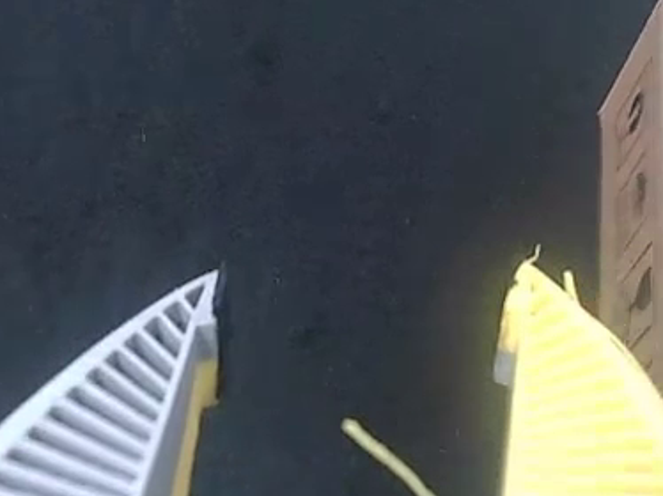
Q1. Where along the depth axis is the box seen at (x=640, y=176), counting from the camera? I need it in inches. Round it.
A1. 9 in.

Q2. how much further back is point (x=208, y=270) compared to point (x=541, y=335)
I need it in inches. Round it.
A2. 5 in.

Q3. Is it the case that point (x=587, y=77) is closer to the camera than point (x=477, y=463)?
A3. No.

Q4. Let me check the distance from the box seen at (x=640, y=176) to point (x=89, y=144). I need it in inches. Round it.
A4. 7 in.

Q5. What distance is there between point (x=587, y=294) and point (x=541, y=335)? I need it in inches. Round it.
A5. 5 in.

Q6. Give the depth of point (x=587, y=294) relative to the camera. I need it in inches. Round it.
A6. 10 in.

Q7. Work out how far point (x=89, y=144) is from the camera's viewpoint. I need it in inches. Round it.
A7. 10 in.

